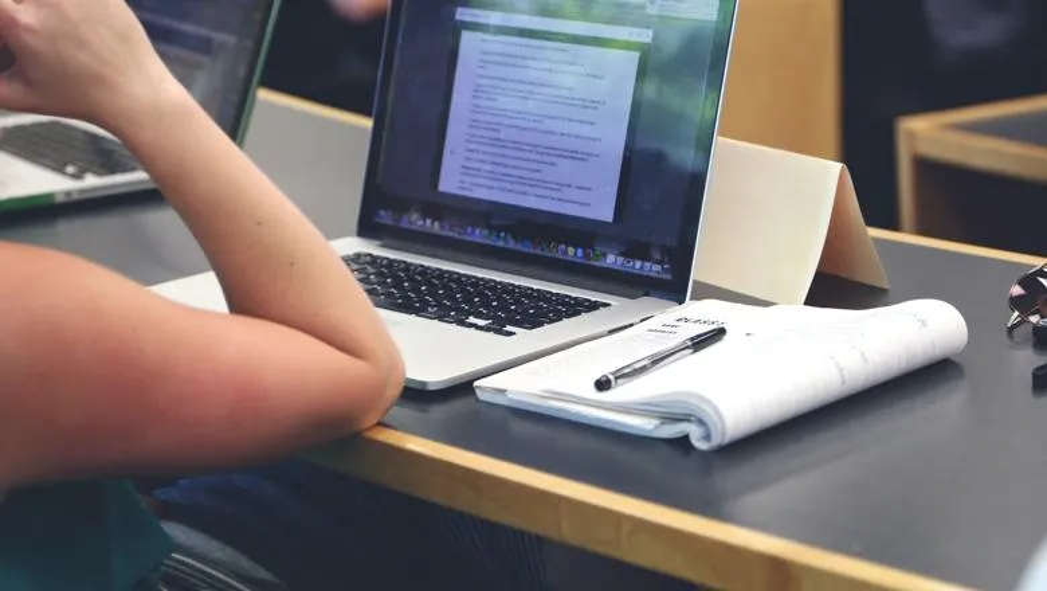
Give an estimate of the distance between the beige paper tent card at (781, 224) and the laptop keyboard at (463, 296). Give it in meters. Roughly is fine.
0.3 m
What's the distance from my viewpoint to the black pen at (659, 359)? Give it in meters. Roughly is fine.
1.8 m
